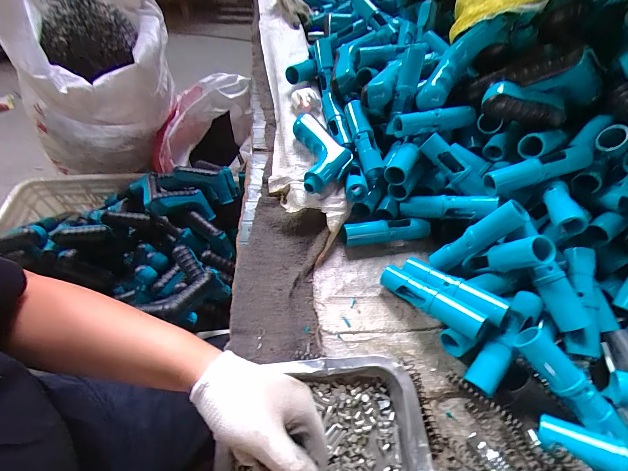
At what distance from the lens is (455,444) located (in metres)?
0.31

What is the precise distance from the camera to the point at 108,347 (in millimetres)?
276

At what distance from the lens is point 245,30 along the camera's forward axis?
5.616ft

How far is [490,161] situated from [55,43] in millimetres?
1194

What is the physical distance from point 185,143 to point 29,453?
86.7cm

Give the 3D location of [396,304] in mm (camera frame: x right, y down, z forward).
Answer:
(103, 86, 396)

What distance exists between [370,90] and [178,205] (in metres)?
0.46

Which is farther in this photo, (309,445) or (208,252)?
(208,252)

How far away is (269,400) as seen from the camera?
0.812 feet

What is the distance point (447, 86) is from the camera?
45.1 cm

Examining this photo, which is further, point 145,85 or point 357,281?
point 145,85

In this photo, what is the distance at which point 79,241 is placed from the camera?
0.68 m

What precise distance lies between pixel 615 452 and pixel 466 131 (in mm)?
399

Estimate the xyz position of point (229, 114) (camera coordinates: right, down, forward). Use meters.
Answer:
(-0.266, -0.379, 0.996)

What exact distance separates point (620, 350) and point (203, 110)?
1.03 m

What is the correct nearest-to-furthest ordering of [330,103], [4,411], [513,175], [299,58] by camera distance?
[4,411] < [513,175] < [330,103] < [299,58]

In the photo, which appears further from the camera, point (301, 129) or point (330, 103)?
point (330, 103)

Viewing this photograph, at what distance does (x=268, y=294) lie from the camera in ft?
1.28

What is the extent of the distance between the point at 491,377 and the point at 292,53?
0.62 metres

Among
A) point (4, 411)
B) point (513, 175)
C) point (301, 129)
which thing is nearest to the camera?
point (4, 411)

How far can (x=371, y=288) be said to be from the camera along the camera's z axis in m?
0.41

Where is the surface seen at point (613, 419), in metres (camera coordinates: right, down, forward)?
(0.277, 0.170, 0.294)

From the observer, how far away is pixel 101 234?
686 millimetres
